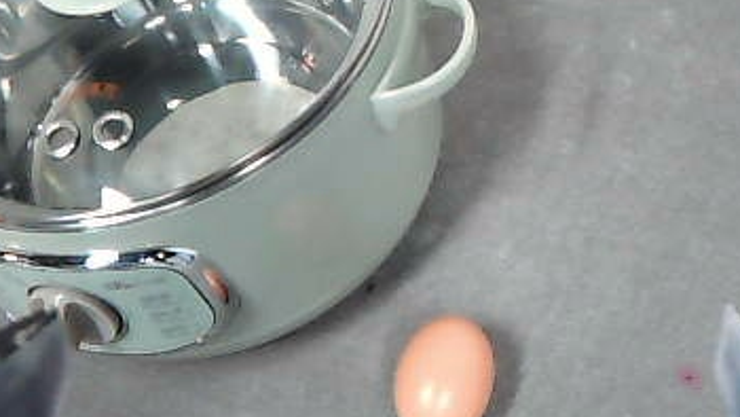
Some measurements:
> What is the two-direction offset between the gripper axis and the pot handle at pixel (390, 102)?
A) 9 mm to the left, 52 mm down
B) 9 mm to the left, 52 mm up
A)
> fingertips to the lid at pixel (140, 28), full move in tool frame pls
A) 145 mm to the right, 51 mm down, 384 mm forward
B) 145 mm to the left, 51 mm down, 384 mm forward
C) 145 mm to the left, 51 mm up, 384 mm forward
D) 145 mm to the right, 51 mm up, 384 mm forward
B)
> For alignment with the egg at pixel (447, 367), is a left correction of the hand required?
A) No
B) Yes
A)
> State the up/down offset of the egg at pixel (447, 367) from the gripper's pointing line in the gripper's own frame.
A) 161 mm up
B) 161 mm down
B)
